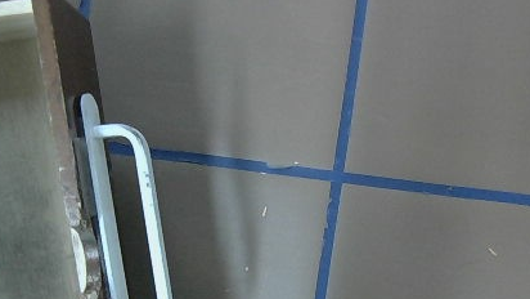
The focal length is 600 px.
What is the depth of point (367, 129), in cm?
52.3
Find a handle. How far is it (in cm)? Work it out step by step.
Location: (97, 130)
Edge pixels: (103, 253), (163, 244)
Size in pixels = sqrt((163 - 103)**2 + (253 - 244)**2) = 61 px
Actual size ~ 3.6 cm
Distance from the camera = focal length * actual size / size in pixels = 600 * 3.6 / 61 = 35.4 cm
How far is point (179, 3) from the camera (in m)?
0.515
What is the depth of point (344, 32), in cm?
51.5
